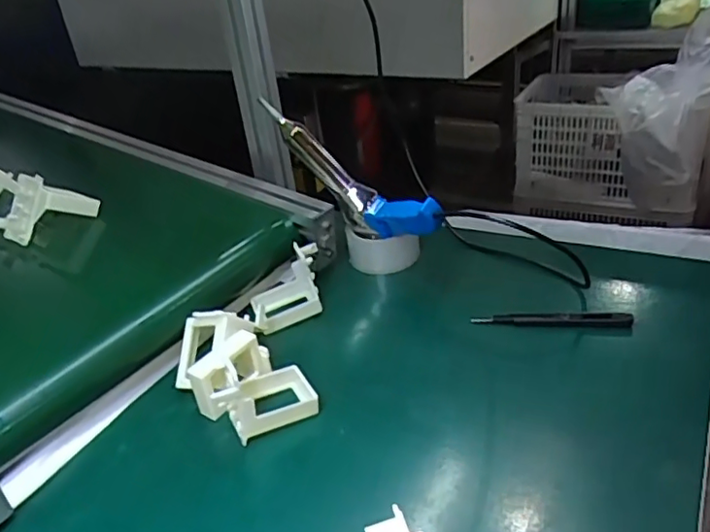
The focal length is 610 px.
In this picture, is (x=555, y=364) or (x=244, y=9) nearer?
(x=555, y=364)

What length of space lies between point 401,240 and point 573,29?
4.196ft

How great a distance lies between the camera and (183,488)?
52.4 cm

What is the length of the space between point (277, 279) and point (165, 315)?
6.89 inches

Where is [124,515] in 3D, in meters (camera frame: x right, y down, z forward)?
(-0.192, 0.208, 0.506)

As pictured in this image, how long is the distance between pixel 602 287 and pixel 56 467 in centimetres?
57.2

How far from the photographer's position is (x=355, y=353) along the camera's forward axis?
635mm

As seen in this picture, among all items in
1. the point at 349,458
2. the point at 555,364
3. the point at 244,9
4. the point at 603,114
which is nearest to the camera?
the point at 349,458

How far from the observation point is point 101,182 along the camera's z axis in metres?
1.364

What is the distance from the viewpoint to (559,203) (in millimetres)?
1755

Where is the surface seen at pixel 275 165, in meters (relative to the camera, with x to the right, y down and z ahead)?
(-0.109, -0.138, 0.828)

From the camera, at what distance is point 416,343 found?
64.5 cm

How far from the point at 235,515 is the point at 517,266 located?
0.422 metres

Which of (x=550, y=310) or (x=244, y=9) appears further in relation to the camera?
(x=244, y=9)

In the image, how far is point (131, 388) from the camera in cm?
60.4

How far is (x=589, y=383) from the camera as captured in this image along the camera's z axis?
1.827ft

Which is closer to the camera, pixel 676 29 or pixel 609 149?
pixel 609 149

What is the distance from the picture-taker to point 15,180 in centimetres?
73.4

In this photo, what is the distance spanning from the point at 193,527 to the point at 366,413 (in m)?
0.180

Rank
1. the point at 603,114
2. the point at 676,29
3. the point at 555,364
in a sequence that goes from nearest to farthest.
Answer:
the point at 555,364 → the point at 603,114 → the point at 676,29

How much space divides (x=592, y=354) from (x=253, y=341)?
0.331 m

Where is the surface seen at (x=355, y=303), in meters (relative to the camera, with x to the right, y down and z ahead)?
(0.000, 0.044, 0.720)

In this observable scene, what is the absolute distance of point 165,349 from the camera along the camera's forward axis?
2.091ft
